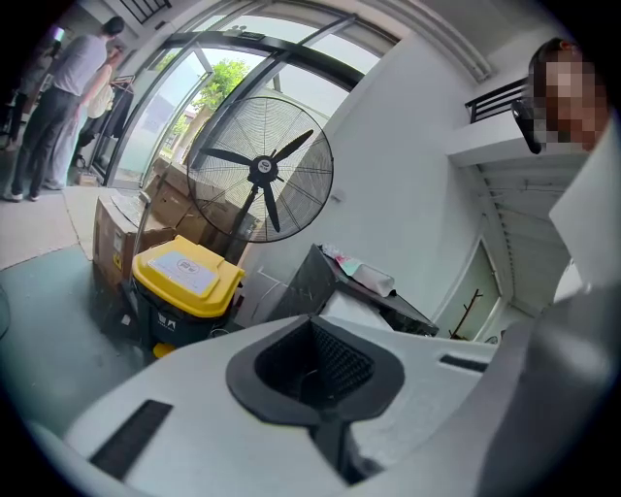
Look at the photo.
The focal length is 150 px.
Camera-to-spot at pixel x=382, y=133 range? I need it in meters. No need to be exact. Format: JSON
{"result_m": 0.99}

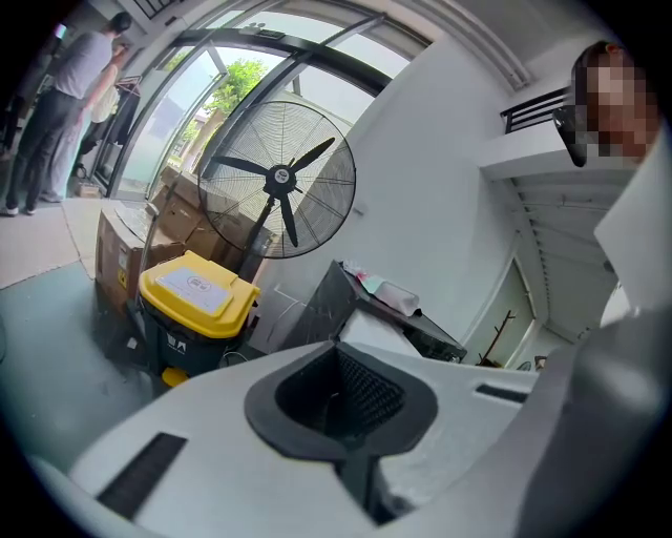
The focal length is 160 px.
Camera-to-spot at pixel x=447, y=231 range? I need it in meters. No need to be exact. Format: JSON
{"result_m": 1.22}

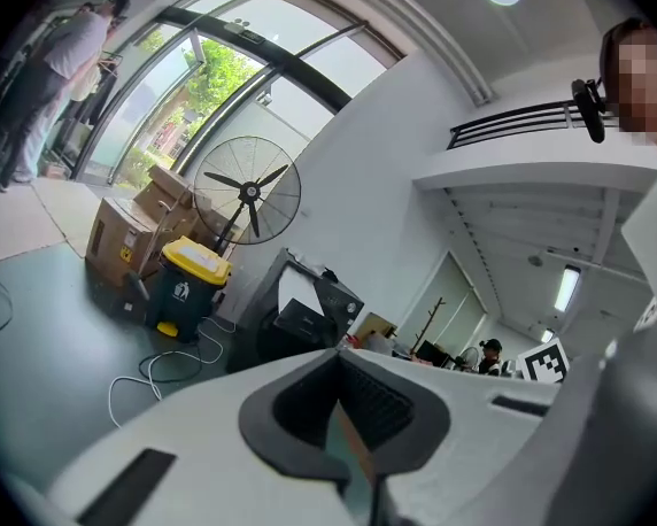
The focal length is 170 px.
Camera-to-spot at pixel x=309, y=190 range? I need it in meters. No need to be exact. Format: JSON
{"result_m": 1.60}

